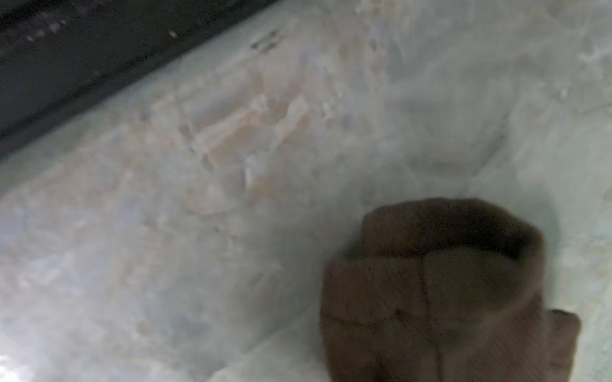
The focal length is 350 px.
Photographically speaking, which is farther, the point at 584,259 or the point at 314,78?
the point at 584,259

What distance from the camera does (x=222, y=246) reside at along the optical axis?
85 mm

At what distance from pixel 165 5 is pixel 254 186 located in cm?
7.4

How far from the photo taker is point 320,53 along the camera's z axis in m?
0.08

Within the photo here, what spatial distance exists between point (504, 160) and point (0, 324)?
126mm

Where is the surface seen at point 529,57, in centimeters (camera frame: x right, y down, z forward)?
(6.4, -3.6, 9.1)

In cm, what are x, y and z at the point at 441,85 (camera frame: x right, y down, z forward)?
(3.6, -2.6, 8.8)

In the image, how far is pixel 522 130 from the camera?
95 mm

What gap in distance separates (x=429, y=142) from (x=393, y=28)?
28 mm

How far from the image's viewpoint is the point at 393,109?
8.7cm

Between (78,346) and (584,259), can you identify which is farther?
(584,259)

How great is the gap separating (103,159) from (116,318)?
33 millimetres

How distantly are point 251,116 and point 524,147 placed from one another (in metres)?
0.08

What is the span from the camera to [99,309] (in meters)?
0.08

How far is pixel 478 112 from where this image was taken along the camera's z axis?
91 millimetres

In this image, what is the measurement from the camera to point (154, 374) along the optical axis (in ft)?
0.29

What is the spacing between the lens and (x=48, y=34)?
0.395 ft

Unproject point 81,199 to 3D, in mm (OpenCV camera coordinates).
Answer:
(-44, 2, 79)

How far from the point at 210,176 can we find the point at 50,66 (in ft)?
0.24

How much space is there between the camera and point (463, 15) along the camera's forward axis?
8.6 centimetres
